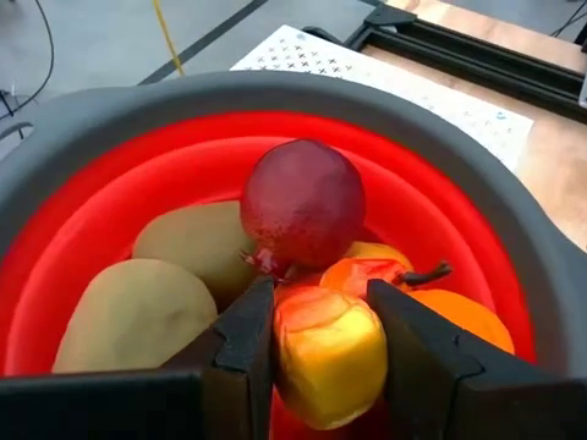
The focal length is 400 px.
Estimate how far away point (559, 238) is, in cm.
13.0
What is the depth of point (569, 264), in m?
0.125
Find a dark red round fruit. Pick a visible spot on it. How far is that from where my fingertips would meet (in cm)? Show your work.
Where the fingertips would meet: at (323, 293), depth ~ 11.0 cm
Dark red round fruit: at (303, 201), depth ~ 13.1 cm
Ahead = object depth - fingertip depth = 13.1 - 11.0 = 2.1 cm
Right of the fingertips ~ -0.4 cm
Down from the fingertips ~ -2.7 cm
Distance = sqrt(ahead**2 + right**2 + down**2) = sqrt(2.1**2 + (-0.4)**2 + (-2.7)**2) = 3.4 cm
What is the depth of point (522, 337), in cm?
12.7
